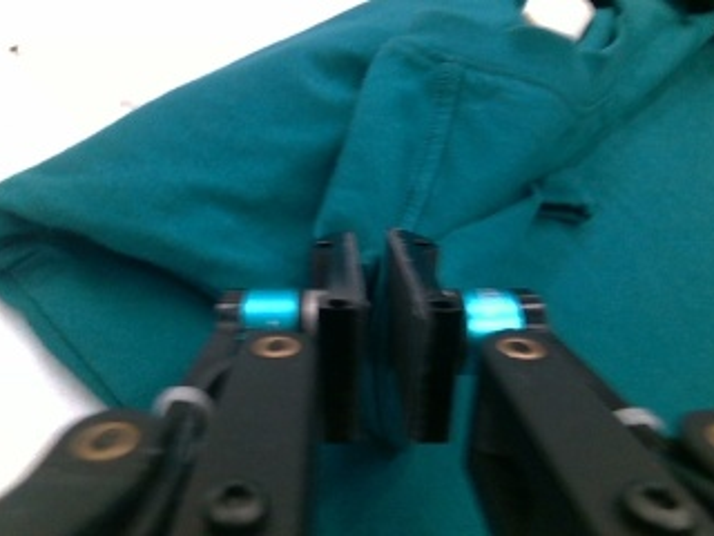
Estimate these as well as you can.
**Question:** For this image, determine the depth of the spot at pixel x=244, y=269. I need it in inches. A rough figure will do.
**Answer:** 5 inches.

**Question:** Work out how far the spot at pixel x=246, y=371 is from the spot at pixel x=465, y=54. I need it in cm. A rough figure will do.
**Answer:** 15 centimeters.

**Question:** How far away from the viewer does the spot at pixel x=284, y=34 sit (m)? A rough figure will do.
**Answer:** 0.21 meters.

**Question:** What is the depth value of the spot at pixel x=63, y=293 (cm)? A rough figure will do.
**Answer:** 10 centimeters.

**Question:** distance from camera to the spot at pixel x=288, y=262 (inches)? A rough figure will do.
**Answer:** 5 inches.

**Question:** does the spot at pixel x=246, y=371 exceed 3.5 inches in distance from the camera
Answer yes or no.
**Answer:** No.

